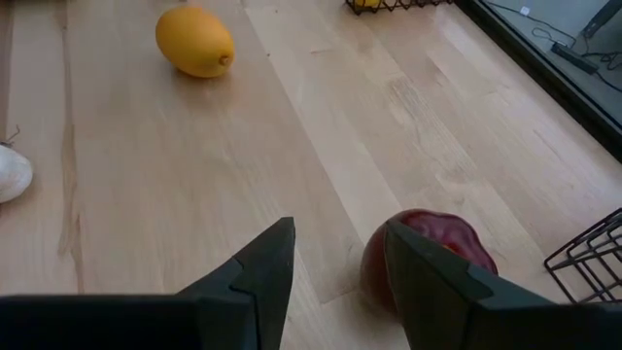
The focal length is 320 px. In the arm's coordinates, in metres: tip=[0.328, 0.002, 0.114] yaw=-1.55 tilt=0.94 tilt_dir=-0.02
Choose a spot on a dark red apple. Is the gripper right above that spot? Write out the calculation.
Dark red apple: pixel (441, 227)
Where the gripper would land: (317, 304)
Gap right in the picture ≈ 0.063 m
Gap up in the picture ≈ 0.027 m
Picture right, in the arm's axes = (cos(yaw), sin(yaw)) = (cos(-1.55), sin(-1.55)) = (0.021, -1.000)
Picture up, in the arm's axes = (-sin(yaw), cos(yaw)) = (1.000, 0.021)
Move = gap right · picture right + gap up · picture up = 0.063 · (0.021, -1.000) + 0.027 · (1.000, 0.021) = (0.028, -0.062) m
Target = tip + move = (0.328, 0.002) + (0.028, -0.062) = (0.356, -0.060) m
Distance to move = √(0.028² + (-0.062)²) = 0.068 m
Lined up (within 0.02 m)? 0.068 ≥ 0.02, so no
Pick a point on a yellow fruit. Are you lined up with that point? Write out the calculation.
Yellow fruit: pixel (192, 37)
Where the gripper would land: (317, 304)
Gap right in the picture ≈ -0.112 m
Gap up in the picture ≈ 0.205 m
Picture right, in the arm's axes = (cos(yaw), sin(yaw)) = (cos(-1.55), sin(-1.55)) = (0.021, -1.000)
Picture up, in the arm's axes = (-sin(yaw), cos(yaw)) = (1.000, 0.021)
Move = gap right · picture right + gap up · picture up = -0.112 · (0.021, -1.000) + 0.205 · (1.000, 0.021) = (0.203, 0.116) m
Target = tip + move = (0.328, 0.002) + (0.203, 0.116) = (0.531, 0.118) m
Distance to move = √(0.203² + 0.116²) = 0.234 m
Lined up (within 0.02 m)? 0.234 ≥ 0.02, so no
